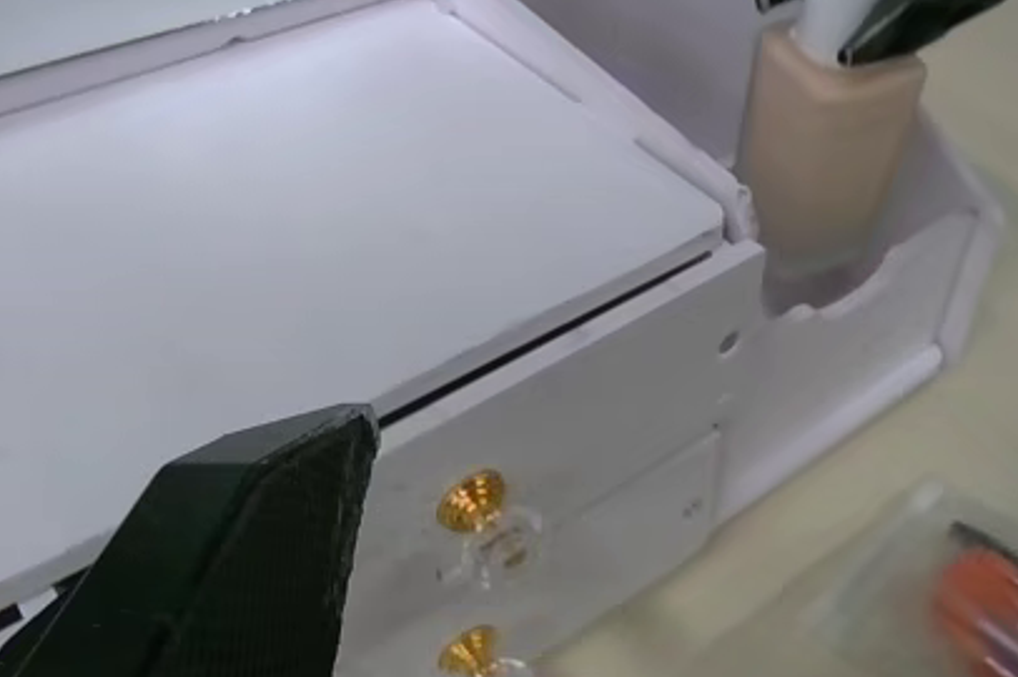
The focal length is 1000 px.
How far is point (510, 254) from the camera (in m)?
0.193
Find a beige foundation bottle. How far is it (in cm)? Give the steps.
Position in the image: (826, 124)
Opposite edges: (761, 44), (923, 76)
Apparent size = sqrt((923 - 761)^2 + (76 - 44)^2) = 165 px
Actual size: about 4.2 cm
Depth = focal length * actual size / apparent size = 1000 * 4.2 / 165 = 25.5 cm
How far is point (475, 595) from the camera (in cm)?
21.5
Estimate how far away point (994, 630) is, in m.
0.260
